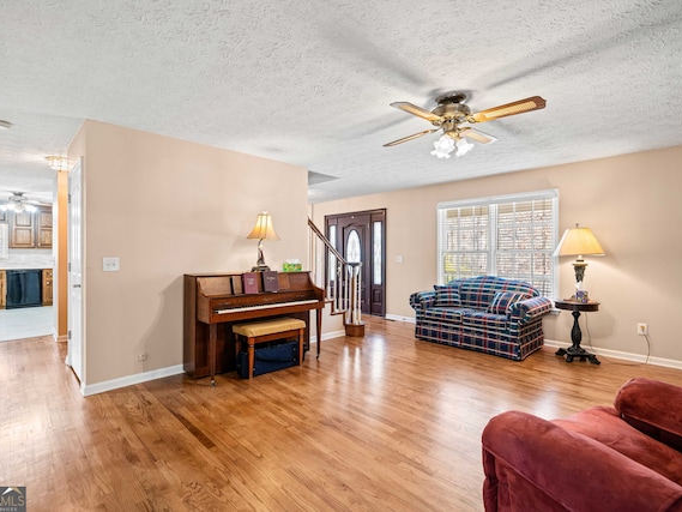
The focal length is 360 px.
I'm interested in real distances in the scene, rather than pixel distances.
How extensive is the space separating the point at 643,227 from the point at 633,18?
3224mm

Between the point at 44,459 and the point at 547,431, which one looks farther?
the point at 44,459

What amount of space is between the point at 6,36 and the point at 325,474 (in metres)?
2.96

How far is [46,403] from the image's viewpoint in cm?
290

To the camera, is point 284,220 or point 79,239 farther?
point 284,220

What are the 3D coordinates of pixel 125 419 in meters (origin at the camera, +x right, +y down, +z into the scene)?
(-1.61, 1.21, 2.64)

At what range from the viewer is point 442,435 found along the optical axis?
2463 mm

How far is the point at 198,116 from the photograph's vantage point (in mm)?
3051

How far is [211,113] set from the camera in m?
2.98

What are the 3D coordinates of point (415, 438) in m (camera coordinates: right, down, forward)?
(0.50, 1.22, 2.42)

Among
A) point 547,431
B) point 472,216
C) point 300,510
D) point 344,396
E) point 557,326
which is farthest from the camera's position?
point 472,216

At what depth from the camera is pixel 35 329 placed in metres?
5.55

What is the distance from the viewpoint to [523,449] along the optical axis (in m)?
1.19

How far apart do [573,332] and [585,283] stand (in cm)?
68

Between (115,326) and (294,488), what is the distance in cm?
233

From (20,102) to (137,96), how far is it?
0.96m

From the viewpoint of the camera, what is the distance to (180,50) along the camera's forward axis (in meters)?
2.06

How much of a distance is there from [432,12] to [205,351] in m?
3.34

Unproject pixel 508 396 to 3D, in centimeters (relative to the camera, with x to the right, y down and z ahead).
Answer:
(145, 122, 315)

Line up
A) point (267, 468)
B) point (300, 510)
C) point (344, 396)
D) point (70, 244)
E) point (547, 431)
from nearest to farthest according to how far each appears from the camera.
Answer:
point (547, 431), point (300, 510), point (267, 468), point (344, 396), point (70, 244)

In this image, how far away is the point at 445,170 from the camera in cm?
505

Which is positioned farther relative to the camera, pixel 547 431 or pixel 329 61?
pixel 329 61

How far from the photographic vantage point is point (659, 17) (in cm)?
181
